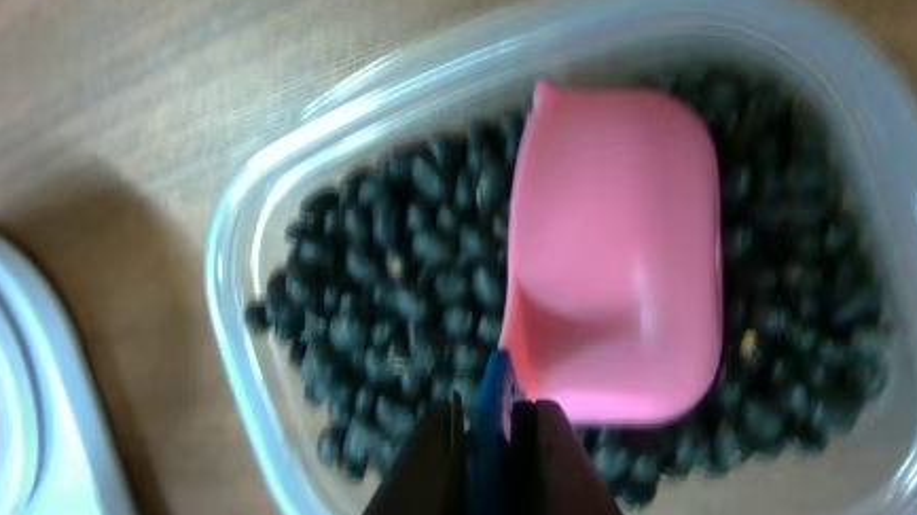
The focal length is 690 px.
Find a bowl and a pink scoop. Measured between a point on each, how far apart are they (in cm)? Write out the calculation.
Bowl: at (869, 503), depth ~ 18.2 cm
Pink scoop: at (610, 340), depth ~ 12.6 cm
Offset in the image plane ~ 9.7 cm
Depth offset = 18.2 - 12.6 = 5.6 cm
Total distance = sqrt(offset in the image plane**2 + depth offset**2) = sqrt(9.7**2 + 5.6**2) = 11.2 cm
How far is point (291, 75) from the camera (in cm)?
24.5
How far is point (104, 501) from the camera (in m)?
0.302
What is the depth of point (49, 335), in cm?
30.2
